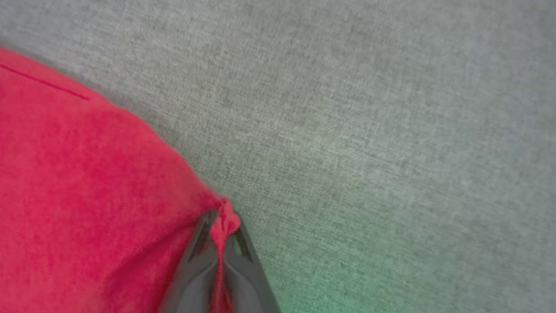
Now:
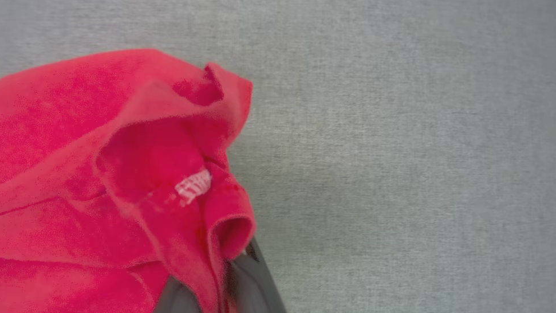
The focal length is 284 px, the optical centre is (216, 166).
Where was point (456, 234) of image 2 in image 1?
out of view
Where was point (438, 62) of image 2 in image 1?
out of view
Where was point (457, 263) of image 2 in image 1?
out of view
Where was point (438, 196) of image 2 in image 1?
out of view
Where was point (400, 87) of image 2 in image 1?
out of view
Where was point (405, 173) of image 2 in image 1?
out of view
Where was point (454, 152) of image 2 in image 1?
out of view
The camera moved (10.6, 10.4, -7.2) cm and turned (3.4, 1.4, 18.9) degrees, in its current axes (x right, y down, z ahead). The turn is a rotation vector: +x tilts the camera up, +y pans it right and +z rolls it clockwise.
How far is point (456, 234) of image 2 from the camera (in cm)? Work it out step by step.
In image 1: out of view, so can't triangulate
Estimated depth ≈ 15.9 cm
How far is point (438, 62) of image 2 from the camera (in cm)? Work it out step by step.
In image 1: out of view, so can't triangulate
Estimated depth ≈ 16.9 cm
